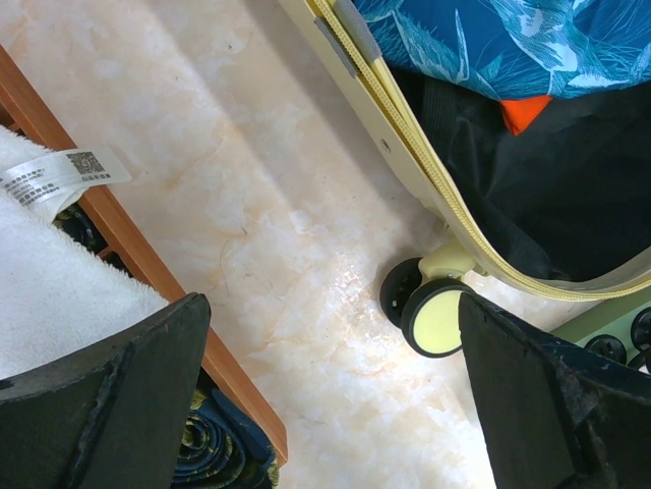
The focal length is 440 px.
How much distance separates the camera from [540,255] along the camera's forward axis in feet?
0.811

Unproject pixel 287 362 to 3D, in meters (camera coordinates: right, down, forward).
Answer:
(-0.028, 0.087, 0.325)

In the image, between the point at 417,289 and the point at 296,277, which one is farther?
the point at 296,277

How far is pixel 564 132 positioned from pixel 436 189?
173mm

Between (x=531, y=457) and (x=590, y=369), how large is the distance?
0.086 feet

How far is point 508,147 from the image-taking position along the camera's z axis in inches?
12.40

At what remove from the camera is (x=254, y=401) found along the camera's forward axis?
299mm

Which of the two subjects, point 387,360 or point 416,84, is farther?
point 387,360

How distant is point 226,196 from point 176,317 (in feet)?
0.656

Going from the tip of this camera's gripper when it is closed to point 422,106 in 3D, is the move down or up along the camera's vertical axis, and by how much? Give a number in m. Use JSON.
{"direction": "up", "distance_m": 0.107}

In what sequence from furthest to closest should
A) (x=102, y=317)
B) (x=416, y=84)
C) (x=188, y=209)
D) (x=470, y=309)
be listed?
1. (x=188, y=209)
2. (x=416, y=84)
3. (x=102, y=317)
4. (x=470, y=309)

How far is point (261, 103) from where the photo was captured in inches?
12.11

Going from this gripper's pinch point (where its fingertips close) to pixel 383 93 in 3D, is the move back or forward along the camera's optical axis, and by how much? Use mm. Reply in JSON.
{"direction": "forward", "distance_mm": 52}

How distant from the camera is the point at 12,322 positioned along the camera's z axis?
202 millimetres

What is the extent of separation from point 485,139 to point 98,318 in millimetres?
266

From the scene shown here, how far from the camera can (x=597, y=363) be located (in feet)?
0.285

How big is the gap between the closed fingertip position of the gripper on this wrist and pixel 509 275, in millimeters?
114

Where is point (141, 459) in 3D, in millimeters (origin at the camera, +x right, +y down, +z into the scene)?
(-41, 48, 98)

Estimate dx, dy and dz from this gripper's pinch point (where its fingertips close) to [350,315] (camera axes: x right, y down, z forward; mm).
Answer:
(16, 33, 179)

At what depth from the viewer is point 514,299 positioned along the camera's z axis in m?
0.342

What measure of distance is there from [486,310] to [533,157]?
9.40 inches

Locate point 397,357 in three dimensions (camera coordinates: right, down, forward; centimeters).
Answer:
(5.5, 8.6, 33.5)

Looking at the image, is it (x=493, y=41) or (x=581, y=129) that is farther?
(x=581, y=129)

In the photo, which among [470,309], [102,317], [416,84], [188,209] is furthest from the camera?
[188,209]

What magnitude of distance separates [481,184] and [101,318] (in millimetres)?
257

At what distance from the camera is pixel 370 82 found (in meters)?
0.200

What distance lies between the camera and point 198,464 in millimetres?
279
